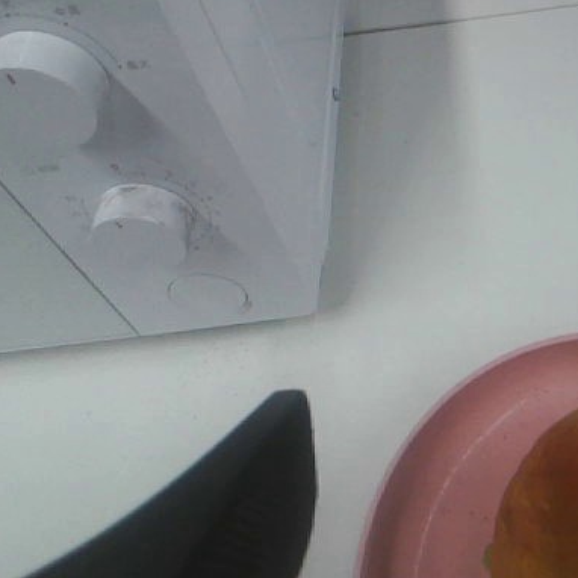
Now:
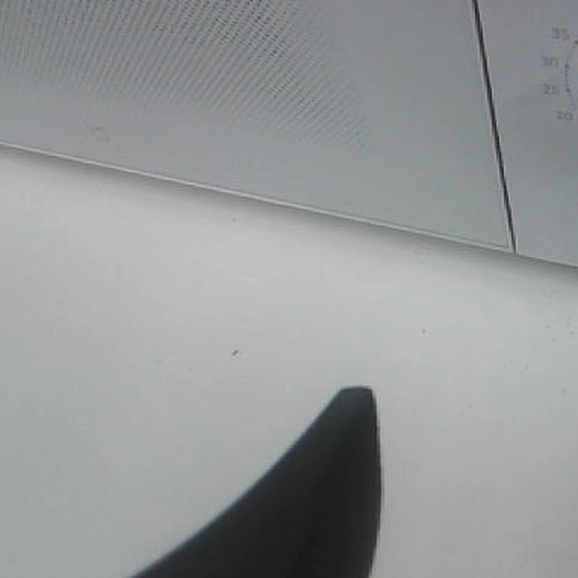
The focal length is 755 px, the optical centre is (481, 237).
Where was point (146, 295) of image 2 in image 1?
out of view
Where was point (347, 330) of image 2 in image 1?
[30, 430]
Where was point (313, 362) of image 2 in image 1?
[7, 461]
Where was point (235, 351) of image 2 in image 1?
out of view
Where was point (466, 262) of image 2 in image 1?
[115, 353]
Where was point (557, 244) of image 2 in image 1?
[159, 319]
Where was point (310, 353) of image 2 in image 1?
[4, 455]
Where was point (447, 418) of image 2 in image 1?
[114, 463]
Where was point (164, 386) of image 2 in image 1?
out of view
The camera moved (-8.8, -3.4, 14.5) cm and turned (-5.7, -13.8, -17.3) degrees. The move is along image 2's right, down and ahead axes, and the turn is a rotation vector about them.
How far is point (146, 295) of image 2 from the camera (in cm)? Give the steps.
In image 1: out of view, so can't triangulate
Depth ~ 29.4 cm
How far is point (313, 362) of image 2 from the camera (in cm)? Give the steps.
In image 1: (7, 461)
Lens distortion: too large to triangulate
Depth ~ 27.1 cm
